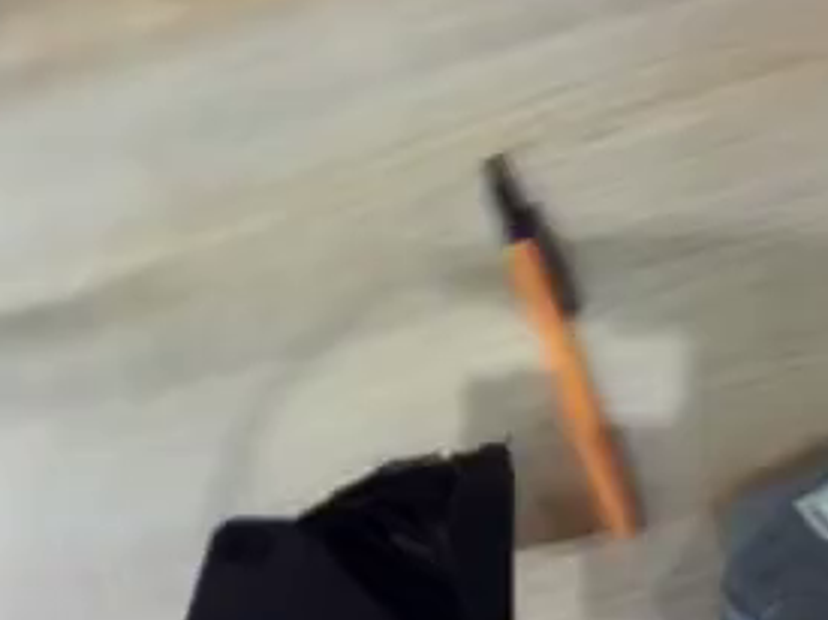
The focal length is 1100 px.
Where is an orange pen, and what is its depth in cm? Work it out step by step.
Location: (564, 359)
Edge pixels: (499, 154), (627, 537)
Apparent span = √((627 - 499)² + (537 - 154)²) = 404 px
Actual span ≈ 14.8 cm
Distance from the camera = focal length × actual span / apparent span = 1100 × 14.8 / 404 = 40.3 cm
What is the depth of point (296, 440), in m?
0.411
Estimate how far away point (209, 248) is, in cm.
41.5
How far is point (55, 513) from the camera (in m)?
0.418
